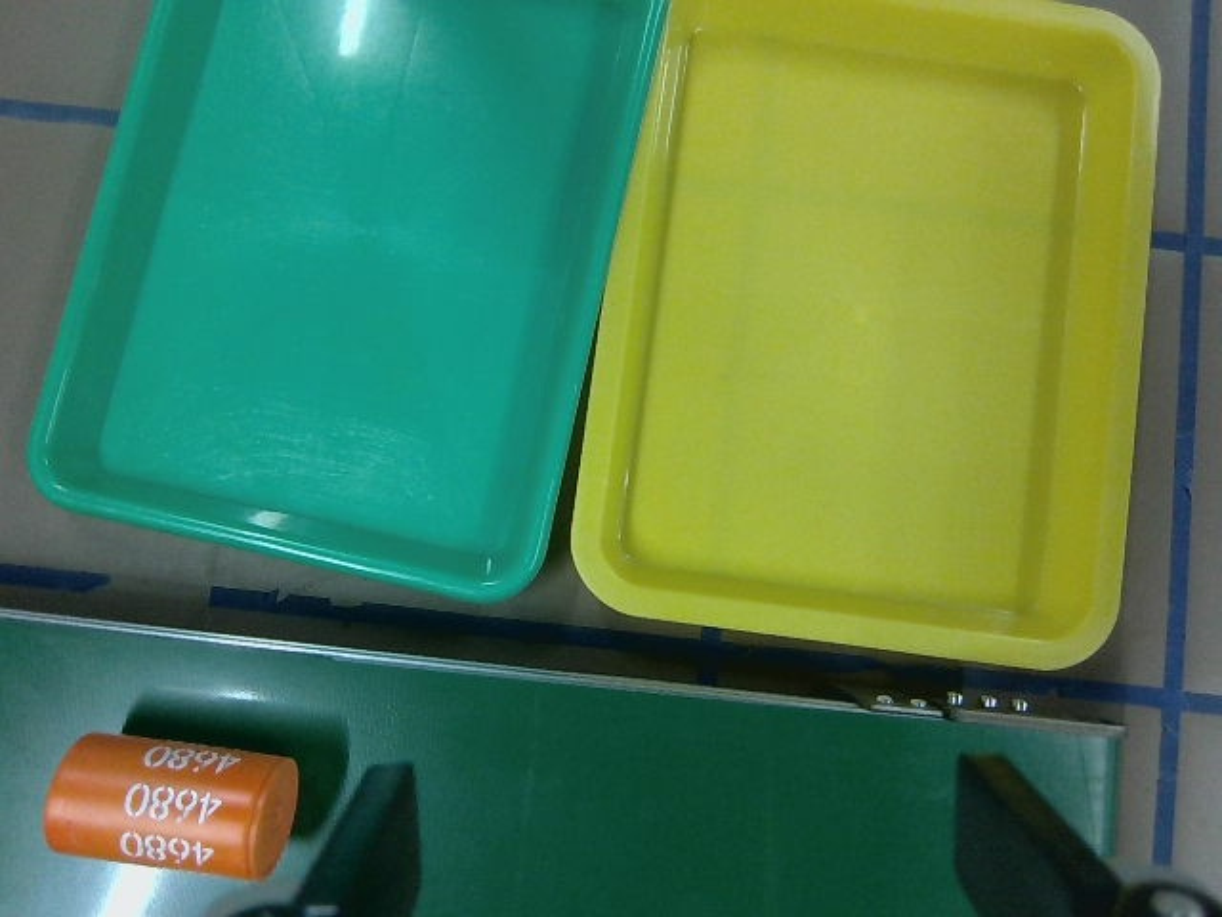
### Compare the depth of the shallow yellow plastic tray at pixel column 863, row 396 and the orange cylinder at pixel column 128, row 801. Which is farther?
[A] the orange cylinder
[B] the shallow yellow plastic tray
[B] the shallow yellow plastic tray

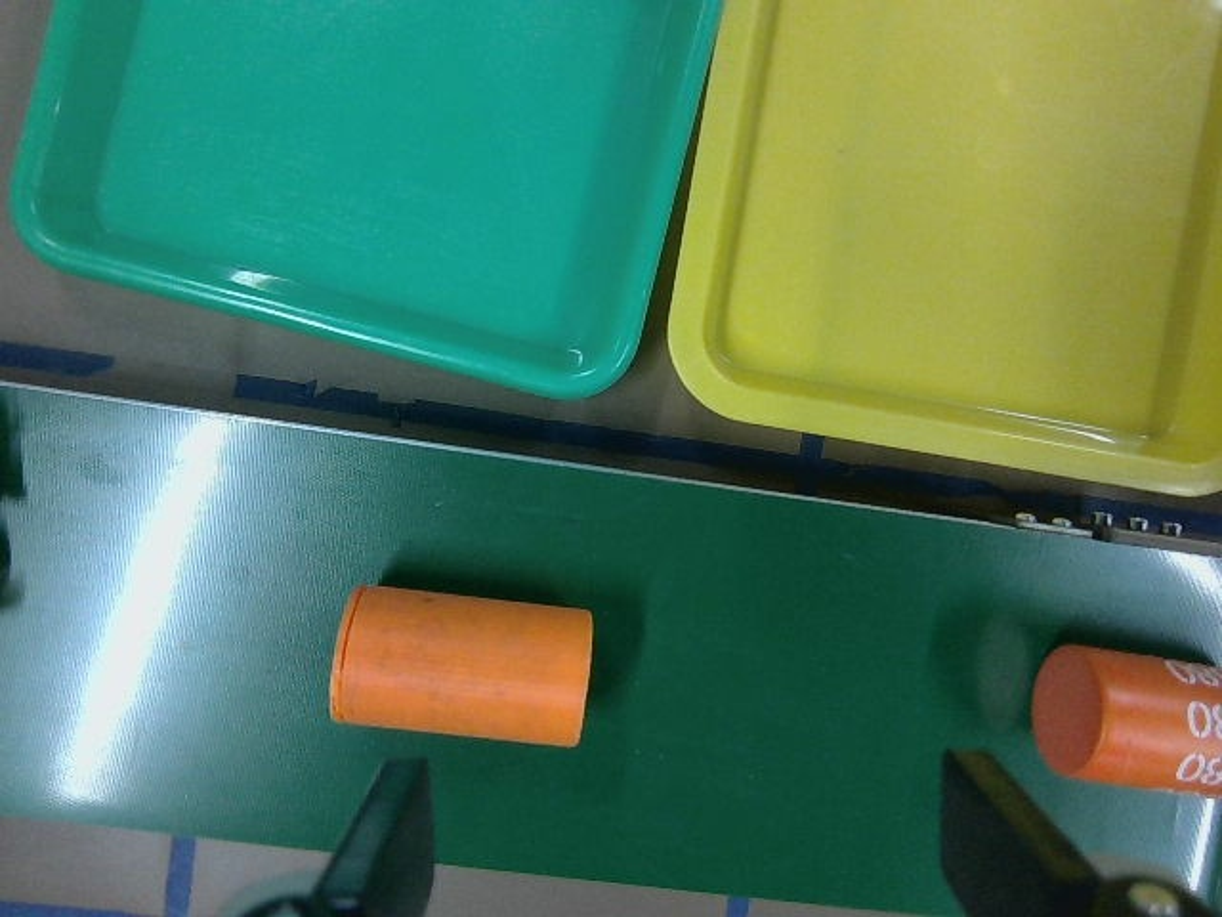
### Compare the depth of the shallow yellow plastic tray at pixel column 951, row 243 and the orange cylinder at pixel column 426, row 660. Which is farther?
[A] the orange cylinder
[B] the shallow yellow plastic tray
[B] the shallow yellow plastic tray

